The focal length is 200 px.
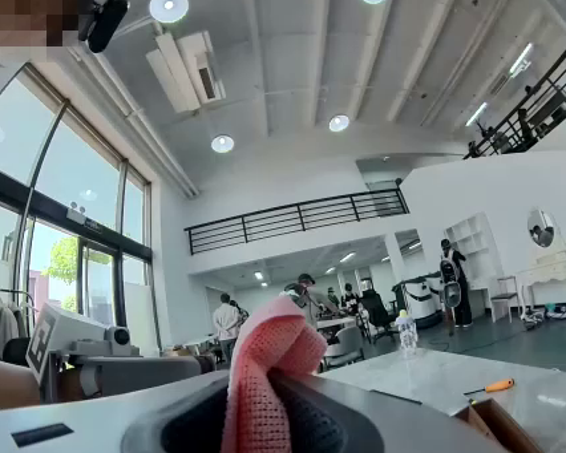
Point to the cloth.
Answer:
(259, 395)

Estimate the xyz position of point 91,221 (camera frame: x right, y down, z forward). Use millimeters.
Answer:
(-2774, -225, 2206)

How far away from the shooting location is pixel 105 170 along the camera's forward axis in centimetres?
298.1

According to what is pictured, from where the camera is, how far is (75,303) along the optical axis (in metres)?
1.64

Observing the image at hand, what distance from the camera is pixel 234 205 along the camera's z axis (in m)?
5.50

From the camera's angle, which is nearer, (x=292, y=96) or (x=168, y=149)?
(x=168, y=149)

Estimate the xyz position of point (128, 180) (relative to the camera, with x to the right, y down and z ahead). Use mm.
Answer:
(-3330, -1181, 3711)

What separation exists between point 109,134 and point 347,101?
19.698ft

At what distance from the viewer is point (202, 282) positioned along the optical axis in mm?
5312

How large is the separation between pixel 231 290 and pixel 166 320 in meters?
3.35

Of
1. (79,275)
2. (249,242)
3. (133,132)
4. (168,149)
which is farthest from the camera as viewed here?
(249,242)

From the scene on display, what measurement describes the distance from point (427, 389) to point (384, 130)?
25.283 feet

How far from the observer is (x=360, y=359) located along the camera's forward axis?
6.659 ft

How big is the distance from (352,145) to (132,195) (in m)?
6.25

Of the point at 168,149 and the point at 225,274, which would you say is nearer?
the point at 168,149

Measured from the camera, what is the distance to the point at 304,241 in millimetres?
5088

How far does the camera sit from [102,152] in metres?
2.95

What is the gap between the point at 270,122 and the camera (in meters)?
5.80
